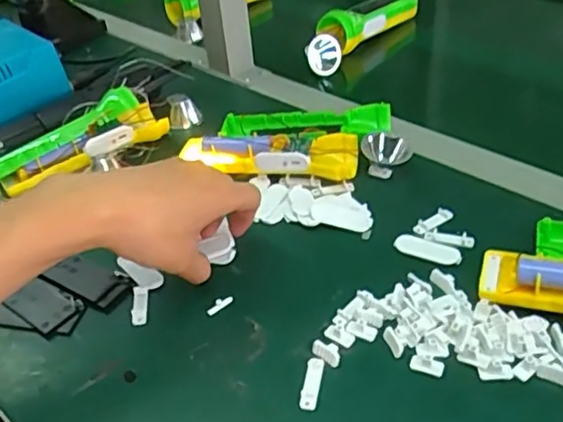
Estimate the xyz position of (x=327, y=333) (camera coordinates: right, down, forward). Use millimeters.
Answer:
(30, 82, 415)

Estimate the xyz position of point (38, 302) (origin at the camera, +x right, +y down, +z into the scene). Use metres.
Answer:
(-0.180, 0.068, 0.460)

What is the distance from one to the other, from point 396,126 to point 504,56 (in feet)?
1.588

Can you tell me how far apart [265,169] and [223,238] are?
9.2 centimetres

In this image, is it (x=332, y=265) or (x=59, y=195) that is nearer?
(x=59, y=195)

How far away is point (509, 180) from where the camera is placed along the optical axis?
58.1 cm

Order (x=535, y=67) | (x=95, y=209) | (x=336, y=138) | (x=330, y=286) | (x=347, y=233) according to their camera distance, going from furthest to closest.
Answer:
(x=535, y=67) > (x=336, y=138) > (x=347, y=233) > (x=330, y=286) > (x=95, y=209)

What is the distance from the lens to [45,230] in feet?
1.172

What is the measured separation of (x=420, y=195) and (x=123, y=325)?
26.2cm

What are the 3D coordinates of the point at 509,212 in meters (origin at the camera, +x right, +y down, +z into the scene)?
(0.185, 0.001, 0.504)

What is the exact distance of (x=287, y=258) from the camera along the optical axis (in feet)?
1.600

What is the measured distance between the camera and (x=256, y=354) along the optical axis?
41.0 cm

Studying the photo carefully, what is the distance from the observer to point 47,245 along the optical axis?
358 mm

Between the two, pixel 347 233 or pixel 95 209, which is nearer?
pixel 95 209

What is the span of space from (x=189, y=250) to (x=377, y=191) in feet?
0.660

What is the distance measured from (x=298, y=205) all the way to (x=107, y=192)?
182mm

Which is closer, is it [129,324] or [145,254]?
[145,254]

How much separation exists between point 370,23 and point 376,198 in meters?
0.348

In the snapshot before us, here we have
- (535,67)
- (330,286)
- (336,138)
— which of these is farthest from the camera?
(535,67)

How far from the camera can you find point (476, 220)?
498 millimetres

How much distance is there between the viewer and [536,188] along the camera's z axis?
22.37 inches

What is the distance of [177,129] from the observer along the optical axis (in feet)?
2.166

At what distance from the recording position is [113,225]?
0.374 meters
